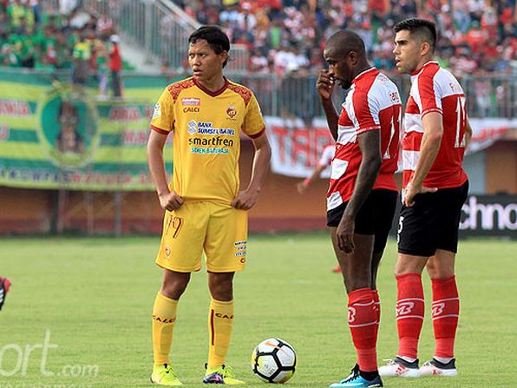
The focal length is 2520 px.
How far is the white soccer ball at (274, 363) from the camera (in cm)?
1671.9
